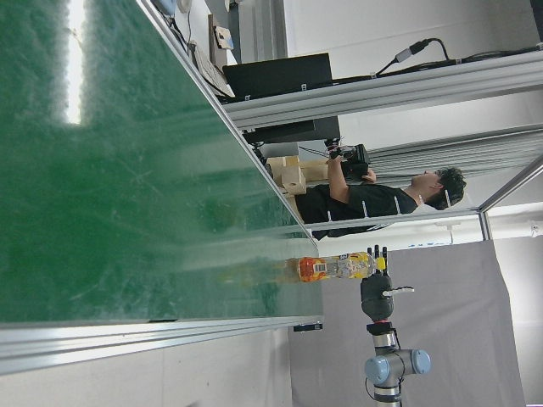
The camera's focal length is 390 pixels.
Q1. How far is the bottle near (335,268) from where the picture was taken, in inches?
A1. 43.3 in.

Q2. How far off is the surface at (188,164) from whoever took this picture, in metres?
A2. 0.370 m.

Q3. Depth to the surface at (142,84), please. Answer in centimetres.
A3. 30.1 cm.

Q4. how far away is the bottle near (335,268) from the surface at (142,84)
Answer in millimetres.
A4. 888 mm.

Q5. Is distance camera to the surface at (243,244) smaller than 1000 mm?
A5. Yep.

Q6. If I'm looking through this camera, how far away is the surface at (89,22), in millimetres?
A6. 242 mm.

